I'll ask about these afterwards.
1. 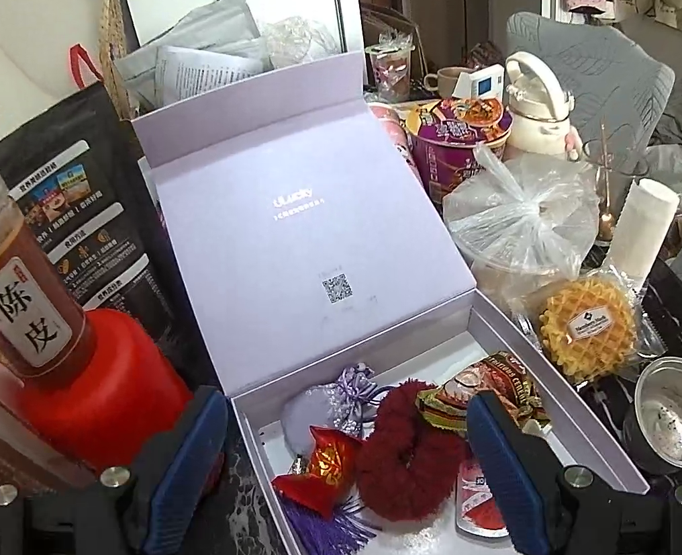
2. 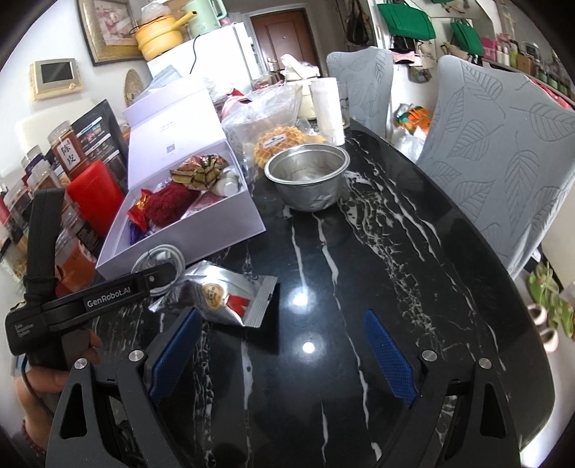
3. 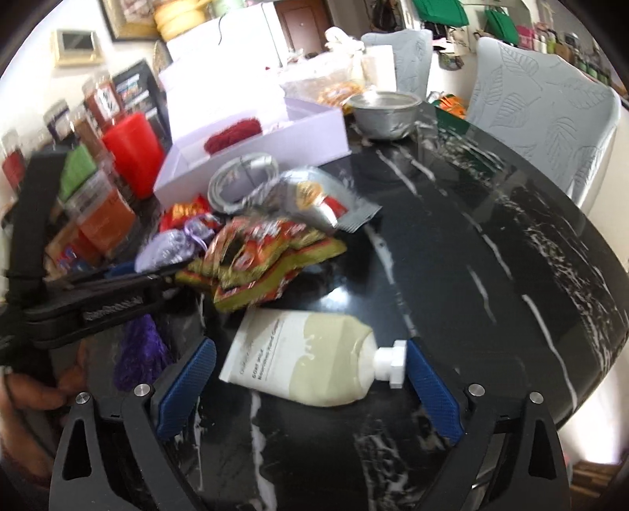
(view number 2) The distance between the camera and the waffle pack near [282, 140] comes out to 317 millimetres.
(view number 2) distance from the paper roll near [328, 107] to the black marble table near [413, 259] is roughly 291 millimetres
